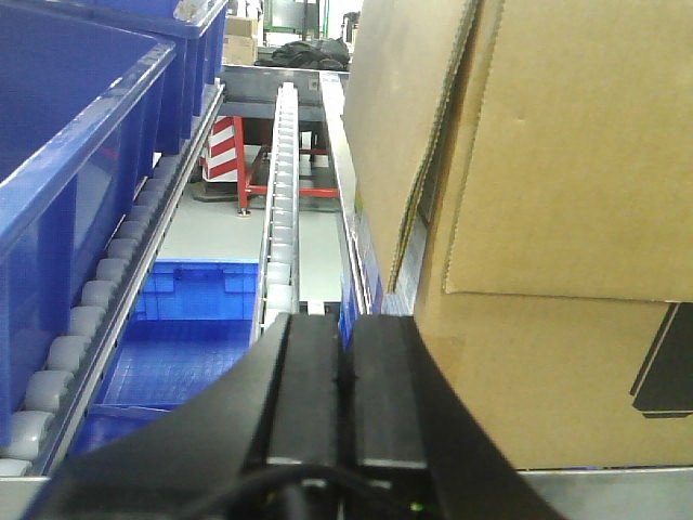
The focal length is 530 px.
Seen from the camera, which is farther off, point <680, 326> or point <603, 230>? point <680, 326>
i need the depth for point <166, 168>
In cm, please. 67.2 cm
Tell me the distance from the camera to point <491, 51>. In cm, please. 19.4 cm
Along the camera's viewing axis, how much farther is point <172, 34> than point <428, 368>? In cm, please. 49.7 cm
What's the straight distance from point <172, 34> over to point <131, 172>? In cm, please. 16.8 cm
Report the depth value at point <131, 172>. In cm, please. 53.6 cm
